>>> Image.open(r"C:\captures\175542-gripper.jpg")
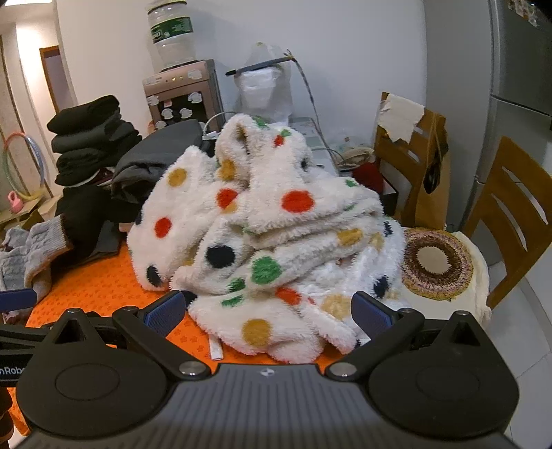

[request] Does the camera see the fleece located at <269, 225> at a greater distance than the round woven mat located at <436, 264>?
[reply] No.
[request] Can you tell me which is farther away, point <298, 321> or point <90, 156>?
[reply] Point <90, 156>.
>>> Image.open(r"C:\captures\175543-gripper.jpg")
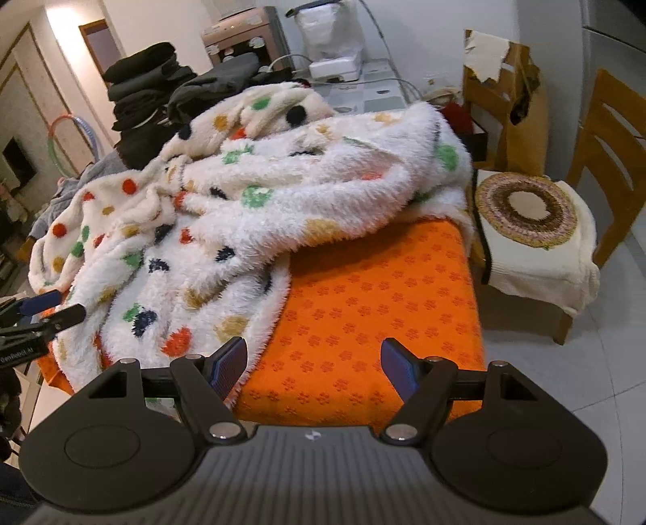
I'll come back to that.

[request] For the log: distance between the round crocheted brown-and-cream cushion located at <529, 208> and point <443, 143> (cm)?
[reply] 63.0 cm.
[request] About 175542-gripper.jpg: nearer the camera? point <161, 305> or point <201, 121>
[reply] Point <161, 305>.
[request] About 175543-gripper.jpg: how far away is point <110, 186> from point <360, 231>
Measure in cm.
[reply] 58.5 cm.
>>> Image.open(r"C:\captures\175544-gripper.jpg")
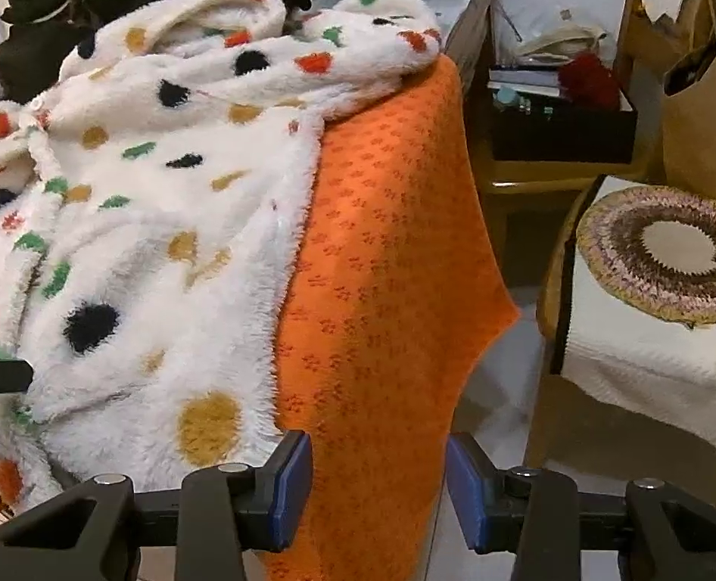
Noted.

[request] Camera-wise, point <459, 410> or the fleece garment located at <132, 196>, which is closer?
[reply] The fleece garment located at <132, 196>.
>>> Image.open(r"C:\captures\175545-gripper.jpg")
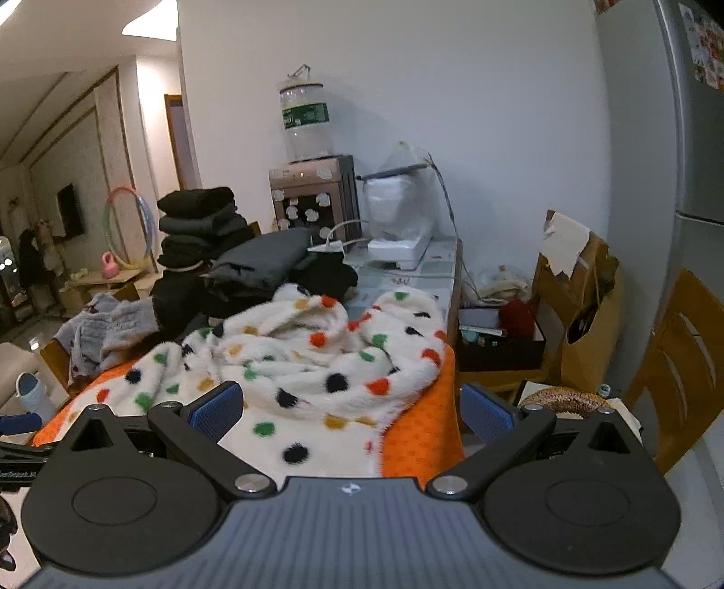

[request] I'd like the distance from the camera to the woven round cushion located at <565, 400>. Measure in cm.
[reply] 84.3 cm.
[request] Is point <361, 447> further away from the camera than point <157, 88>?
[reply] No.
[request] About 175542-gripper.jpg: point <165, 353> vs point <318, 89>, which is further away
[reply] Point <318, 89>.
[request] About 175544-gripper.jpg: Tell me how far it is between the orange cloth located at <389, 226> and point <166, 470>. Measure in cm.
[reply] 24.4 cm.
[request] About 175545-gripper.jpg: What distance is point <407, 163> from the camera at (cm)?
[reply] 108.8 cm.
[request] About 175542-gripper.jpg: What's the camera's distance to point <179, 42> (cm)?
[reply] 78.1 cm.
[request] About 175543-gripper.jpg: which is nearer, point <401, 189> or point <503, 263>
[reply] Point <401, 189>.
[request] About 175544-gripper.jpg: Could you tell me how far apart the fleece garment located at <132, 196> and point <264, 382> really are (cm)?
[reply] 24.7 cm.
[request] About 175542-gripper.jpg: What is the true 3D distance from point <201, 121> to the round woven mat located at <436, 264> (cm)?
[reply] 105.4 cm.
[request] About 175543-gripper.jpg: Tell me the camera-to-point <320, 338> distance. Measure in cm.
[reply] 28.4 cm.
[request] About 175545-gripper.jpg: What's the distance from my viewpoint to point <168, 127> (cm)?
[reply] 261.8 cm.
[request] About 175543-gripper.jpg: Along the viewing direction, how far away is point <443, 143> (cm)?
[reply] 33.1 cm.
